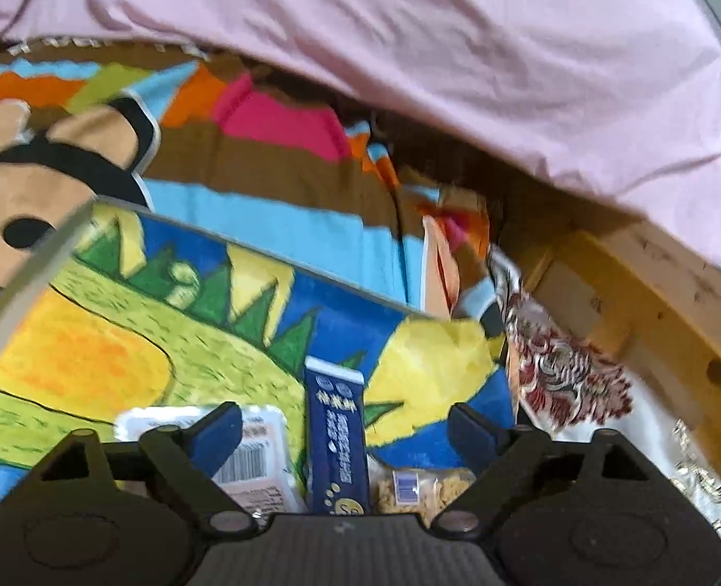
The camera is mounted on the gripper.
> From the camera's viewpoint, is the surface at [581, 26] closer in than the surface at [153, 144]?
no
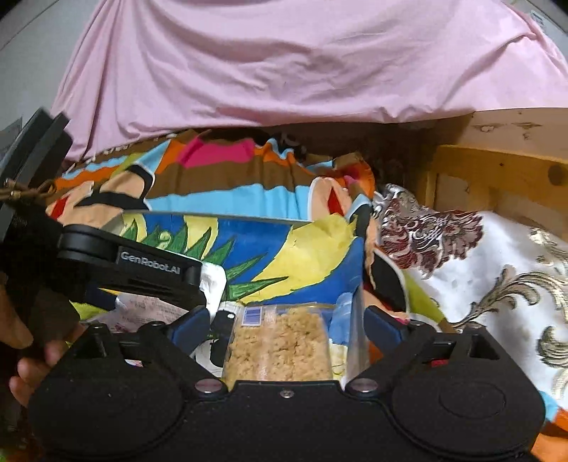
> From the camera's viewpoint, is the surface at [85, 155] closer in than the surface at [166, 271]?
no
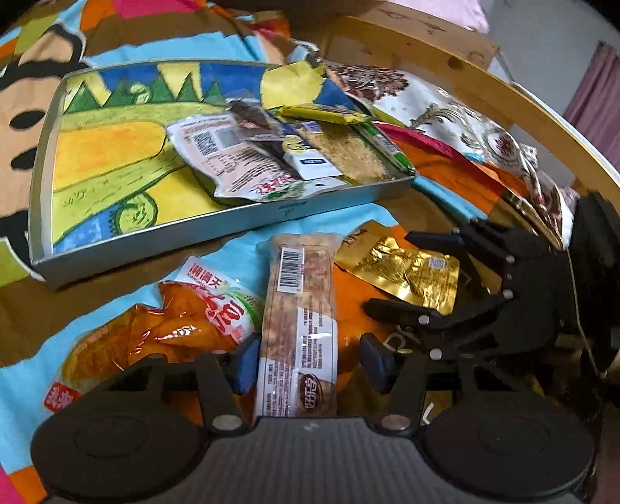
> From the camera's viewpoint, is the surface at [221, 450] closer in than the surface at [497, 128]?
yes
